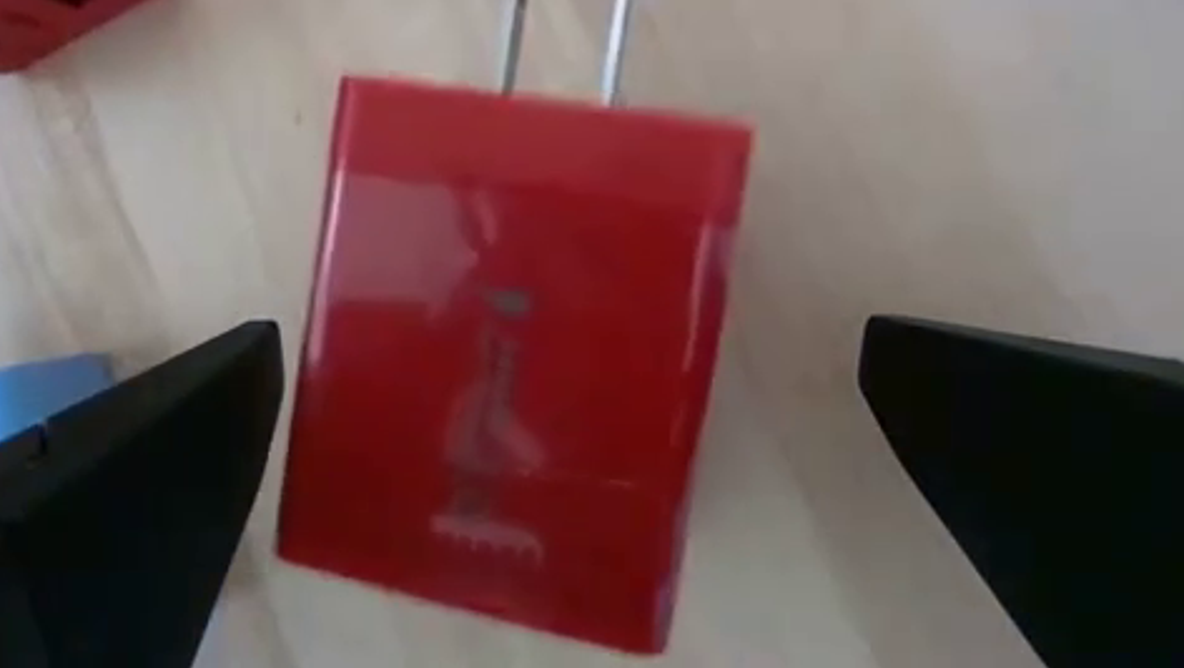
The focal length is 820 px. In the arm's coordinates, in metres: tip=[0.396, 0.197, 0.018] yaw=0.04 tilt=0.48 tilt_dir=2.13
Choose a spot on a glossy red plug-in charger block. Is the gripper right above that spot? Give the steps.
Glossy red plug-in charger block: pixel (523, 360)
Where the gripper would land: (585, 356)
Error right in the image ~ -0.002 m
Error up in the image ~ 0.002 m
Image right, in the arm's axes = (cos(yaw), sin(yaw)) = (cos(0.04), sin(0.04)) = (0.999, 0.040)
Image up, in the arm's axes = (-sin(yaw), cos(yaw)) = (-0.040, 0.999)
Move = error right * image right + error up * image up = -0.002 * (0.999, 0.040) + 0.002 * (-0.040, 0.999) = (-0.002, 0.002) m
Target = tip + move = (0.396, 0.197) + (-0.002, 0.002) = (0.394, 0.199) m
Distance to move = sqrt((-0.002)**2 + 0.002**2) = 0.003 m
Lined up (within 0.02 m)? 0.003 < 0.02, so yes
